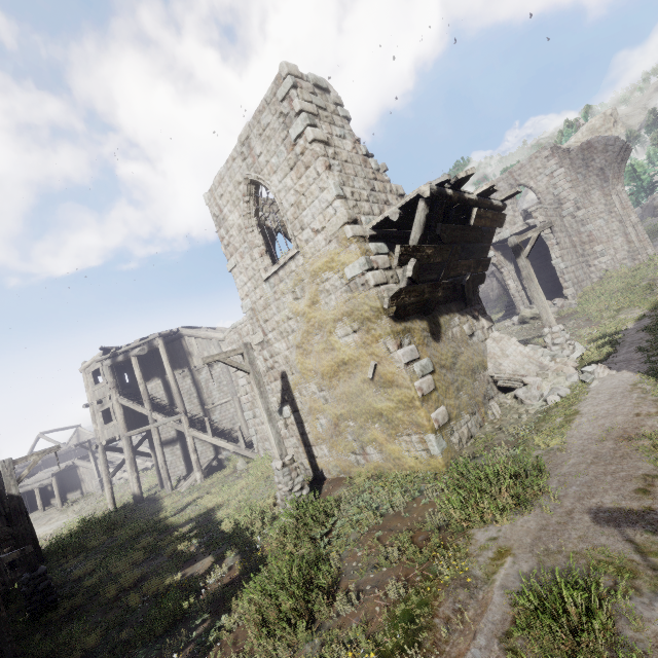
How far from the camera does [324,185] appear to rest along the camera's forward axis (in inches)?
340

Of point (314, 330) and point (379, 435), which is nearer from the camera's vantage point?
point (379, 435)

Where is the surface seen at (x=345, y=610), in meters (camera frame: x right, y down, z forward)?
(0.26, 4.28, 5.01)

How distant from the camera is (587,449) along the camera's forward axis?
240 inches

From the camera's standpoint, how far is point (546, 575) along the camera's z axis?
3.94 meters

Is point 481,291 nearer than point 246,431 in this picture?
No

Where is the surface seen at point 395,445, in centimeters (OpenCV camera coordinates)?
(173, 304, 857)

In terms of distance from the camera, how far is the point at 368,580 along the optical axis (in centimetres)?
547

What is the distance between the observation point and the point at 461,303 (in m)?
11.0

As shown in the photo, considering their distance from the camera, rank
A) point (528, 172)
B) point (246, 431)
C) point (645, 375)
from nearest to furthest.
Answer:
point (645, 375) < point (246, 431) < point (528, 172)

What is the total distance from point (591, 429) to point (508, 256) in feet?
69.4

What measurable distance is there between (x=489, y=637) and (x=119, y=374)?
94.0 ft

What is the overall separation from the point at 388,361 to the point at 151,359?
21.7 meters

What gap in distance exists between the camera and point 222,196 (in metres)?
12.2

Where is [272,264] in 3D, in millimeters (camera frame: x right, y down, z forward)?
(-1945, -2231, 11422)

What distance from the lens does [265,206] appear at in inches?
572

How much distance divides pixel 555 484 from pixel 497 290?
58.0m

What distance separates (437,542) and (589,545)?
2.13m

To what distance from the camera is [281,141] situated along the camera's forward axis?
946cm

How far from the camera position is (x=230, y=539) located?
384 inches

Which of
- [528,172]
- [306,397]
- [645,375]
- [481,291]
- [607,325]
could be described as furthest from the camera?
[481,291]

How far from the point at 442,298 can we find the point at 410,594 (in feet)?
24.2

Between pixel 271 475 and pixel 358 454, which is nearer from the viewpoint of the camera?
pixel 358 454
